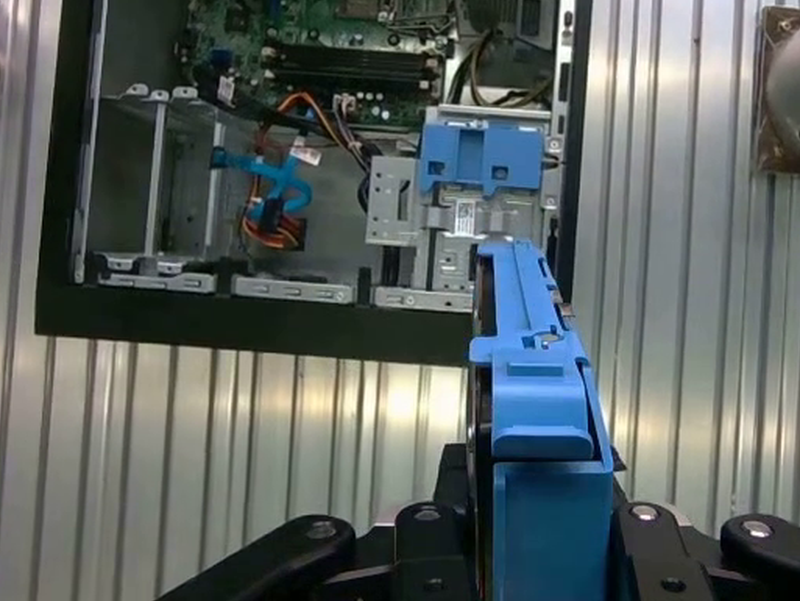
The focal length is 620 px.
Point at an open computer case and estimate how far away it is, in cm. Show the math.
Location: (325, 300)
Edge pixels: (58, 77), (581, 114)
Apparent size = sqrt((581 - 58)^2 + (114 - 77)^2) = 524 px
Physical size ≈ 35.4 cm
Distance = focal length * physical size / apparent size = 620 * 35.4 / 524 = 41.9 cm
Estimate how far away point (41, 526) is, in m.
0.581
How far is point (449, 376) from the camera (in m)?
0.586
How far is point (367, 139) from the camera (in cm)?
54.2
